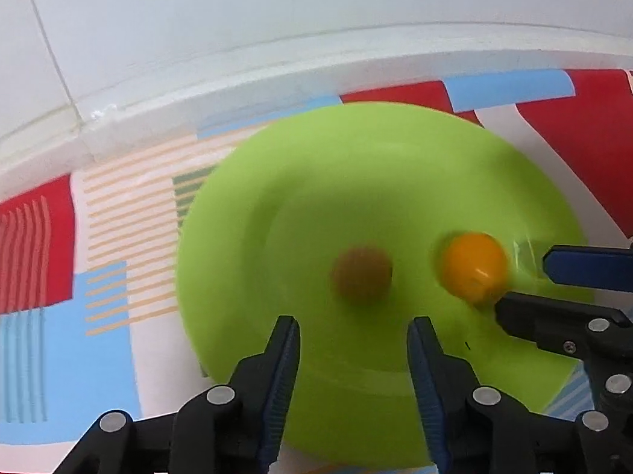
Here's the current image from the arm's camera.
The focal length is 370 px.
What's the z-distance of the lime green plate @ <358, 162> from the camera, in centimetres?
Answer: Looking through the camera, the lime green plate @ <358, 162> is about 22.7 centimetres away.
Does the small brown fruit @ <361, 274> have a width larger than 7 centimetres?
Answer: Nope.
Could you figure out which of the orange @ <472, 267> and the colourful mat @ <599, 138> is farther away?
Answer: Of the orange @ <472, 267> and the colourful mat @ <599, 138>, the one sitting further away is the colourful mat.
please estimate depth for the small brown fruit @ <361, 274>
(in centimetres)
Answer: The distance between the lens and the small brown fruit @ <361, 274> is 16.6 centimetres.
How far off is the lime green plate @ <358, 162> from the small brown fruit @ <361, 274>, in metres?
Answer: The small brown fruit @ <361, 274> and the lime green plate @ <358, 162> sit about 0.088 metres from each other.
